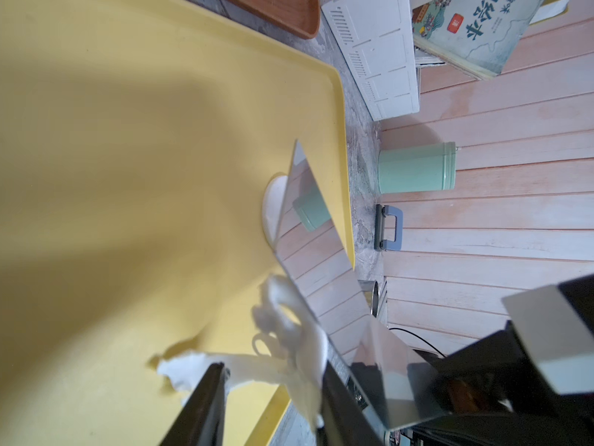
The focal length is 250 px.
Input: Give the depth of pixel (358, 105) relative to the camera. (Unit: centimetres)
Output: 46.9cm
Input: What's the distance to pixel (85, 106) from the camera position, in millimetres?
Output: 88mm
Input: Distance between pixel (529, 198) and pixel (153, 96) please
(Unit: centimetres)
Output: 79.5cm
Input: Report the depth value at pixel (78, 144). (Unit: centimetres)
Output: 8.6cm
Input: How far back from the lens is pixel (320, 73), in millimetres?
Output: 286mm
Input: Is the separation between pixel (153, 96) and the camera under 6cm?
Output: no
